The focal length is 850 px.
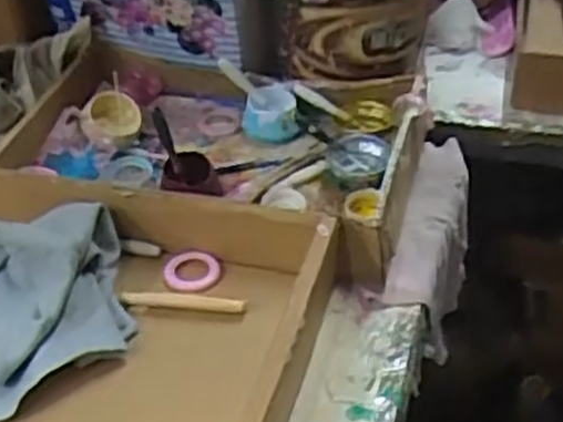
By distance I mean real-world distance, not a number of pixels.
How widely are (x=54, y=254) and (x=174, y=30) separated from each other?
0.824 feet

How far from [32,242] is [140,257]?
0.089m

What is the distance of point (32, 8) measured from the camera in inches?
28.77

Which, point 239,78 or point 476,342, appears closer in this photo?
point 239,78

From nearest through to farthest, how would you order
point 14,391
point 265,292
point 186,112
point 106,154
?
point 14,391, point 265,292, point 106,154, point 186,112

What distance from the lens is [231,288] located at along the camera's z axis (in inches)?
21.78

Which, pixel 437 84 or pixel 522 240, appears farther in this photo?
pixel 522 240

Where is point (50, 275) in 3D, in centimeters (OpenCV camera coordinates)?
(-14.0, 3.9, 51.5)

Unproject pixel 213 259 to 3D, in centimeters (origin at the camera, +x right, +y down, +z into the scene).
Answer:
(-4.6, 3.3, 58.1)

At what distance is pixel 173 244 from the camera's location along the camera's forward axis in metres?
0.588

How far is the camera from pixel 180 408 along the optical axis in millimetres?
499

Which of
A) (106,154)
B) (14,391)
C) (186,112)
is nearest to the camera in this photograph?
(14,391)

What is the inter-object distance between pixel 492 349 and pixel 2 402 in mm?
608

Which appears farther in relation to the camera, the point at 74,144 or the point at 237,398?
the point at 74,144

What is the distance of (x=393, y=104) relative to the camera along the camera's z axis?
0.668m

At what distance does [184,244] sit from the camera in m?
0.587

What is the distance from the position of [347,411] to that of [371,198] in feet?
0.591

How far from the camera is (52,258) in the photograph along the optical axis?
0.519 meters

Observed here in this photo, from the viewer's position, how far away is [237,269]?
577mm

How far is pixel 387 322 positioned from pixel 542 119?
0.263 m

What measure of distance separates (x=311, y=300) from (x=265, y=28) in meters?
0.286

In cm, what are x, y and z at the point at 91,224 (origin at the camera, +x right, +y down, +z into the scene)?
(-12.5, 0.9, 56.1)

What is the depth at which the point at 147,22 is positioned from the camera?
696mm
